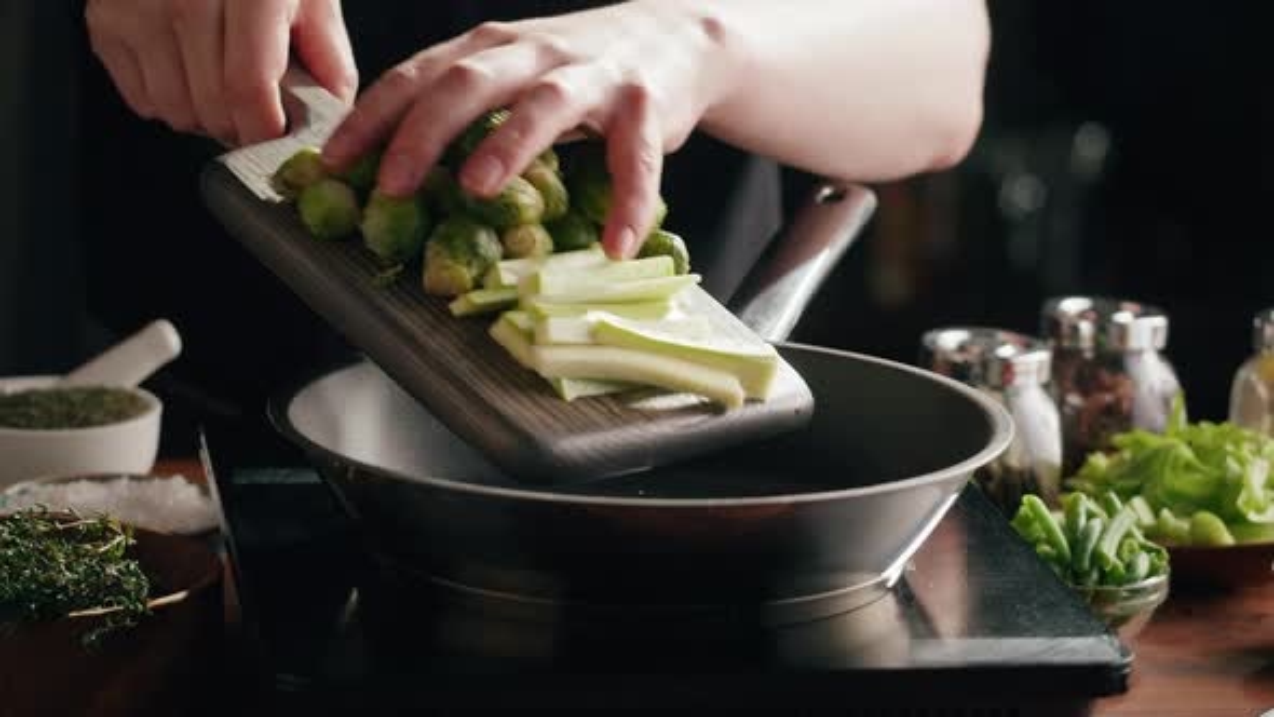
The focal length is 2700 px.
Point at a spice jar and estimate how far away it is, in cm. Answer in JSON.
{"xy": [1018, 396], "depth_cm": 118.9}
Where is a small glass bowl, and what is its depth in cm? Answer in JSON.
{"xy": [1126, 603], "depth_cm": 98.1}
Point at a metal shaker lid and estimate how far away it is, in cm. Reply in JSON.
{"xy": [985, 357], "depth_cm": 120.6}
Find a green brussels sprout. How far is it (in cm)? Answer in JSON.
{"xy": [599, 186], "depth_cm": 95.5}
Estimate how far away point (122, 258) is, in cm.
145.9
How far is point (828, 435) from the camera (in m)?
0.99
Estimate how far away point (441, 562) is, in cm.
87.0
